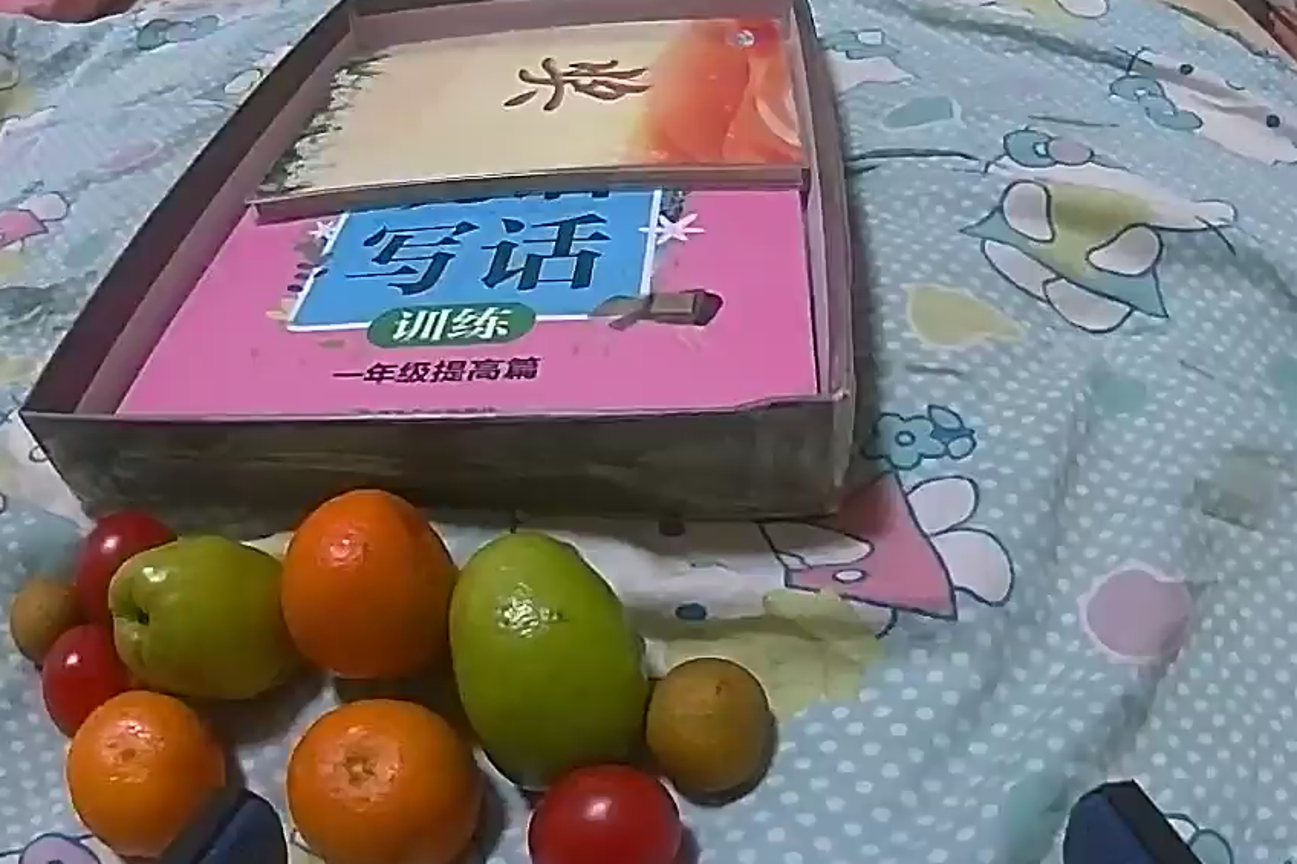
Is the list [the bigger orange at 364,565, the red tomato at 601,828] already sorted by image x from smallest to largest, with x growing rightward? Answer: Yes
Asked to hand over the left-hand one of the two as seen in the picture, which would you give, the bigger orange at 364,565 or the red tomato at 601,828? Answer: The bigger orange
